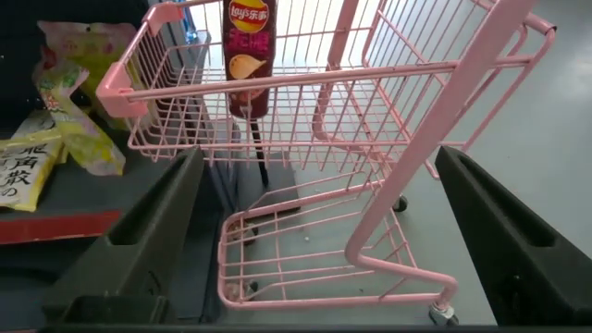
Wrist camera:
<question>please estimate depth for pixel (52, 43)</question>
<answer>49.0 cm</answer>
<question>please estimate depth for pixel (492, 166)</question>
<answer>119.3 cm</answer>
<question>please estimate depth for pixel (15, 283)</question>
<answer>72.7 cm</answer>
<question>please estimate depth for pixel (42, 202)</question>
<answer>47.8 cm</answer>
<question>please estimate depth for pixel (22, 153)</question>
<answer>51.4 cm</answer>
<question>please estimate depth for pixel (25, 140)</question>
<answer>54.1 cm</answer>
